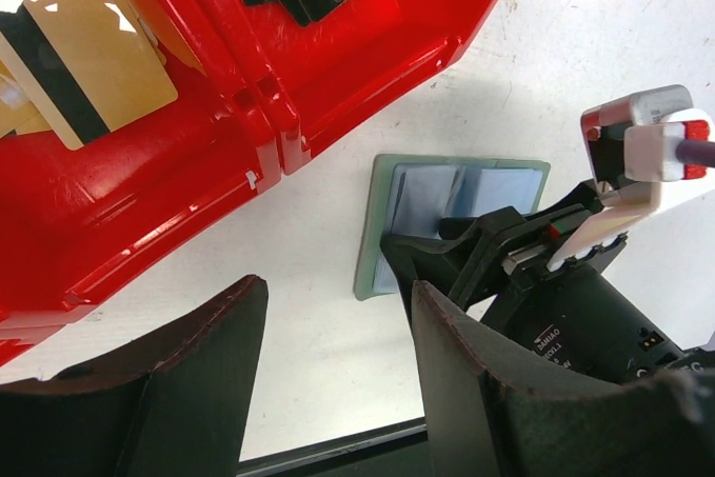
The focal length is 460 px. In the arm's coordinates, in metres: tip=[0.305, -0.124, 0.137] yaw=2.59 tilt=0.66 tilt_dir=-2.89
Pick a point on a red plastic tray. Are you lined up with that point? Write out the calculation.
Red plastic tray: at (43, 222)
Where the gripper would land if lowered straight down: (255, 200)
Offset right in the picture ≈ -0.094 m
Offset up in the picture ≈ -0.004 m
Picture right, in the arm's axes = (cos(yaw), sin(yaw)) = (cos(2.59), sin(2.59)) = (-0.852, 0.524)
Picture up, in the arm's axes = (-sin(yaw), cos(yaw)) = (-0.524, -0.852)
Move = offset right × picture right + offset up × picture up = -0.094 × (-0.852, 0.524) + (-0.004) × (-0.524, -0.852) = (0.082, -0.046) m
New position = tip + move = (0.305, -0.124) + (0.082, -0.046) = (0.387, -0.170) m
Length of the move = √(0.082² + (-0.046)²) = 0.094 m
Lined up (within 0.02 m)? 0.094 ≥ 0.02, so no
